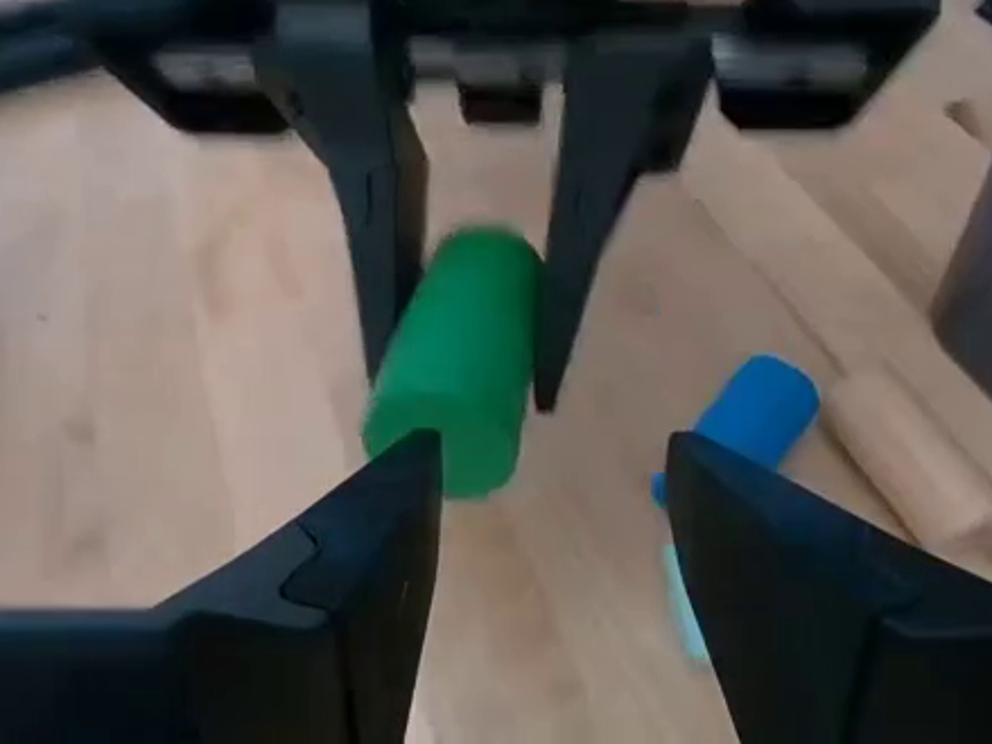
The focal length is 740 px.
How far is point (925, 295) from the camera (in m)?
0.30
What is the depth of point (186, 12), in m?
0.15
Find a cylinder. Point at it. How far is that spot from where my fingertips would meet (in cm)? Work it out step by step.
Where the fingertips would meet: at (562, 472), depth ~ 11.0 cm
Cylinder: at (453, 372), depth ~ 13.0 cm
Ahead = object depth - fingertip depth = 13.0 - 11.0 = 2.0 cm
Right of the fingertips ~ -1.7 cm
Down from the fingertips ~ -1.4 cm
Total distance = sqrt(ahead**2 + right**2 + down**2) = sqrt(2.0**2 + (-1.7)**2 + (-1.4)**2) = 3.0 cm
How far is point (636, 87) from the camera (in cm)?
14.6
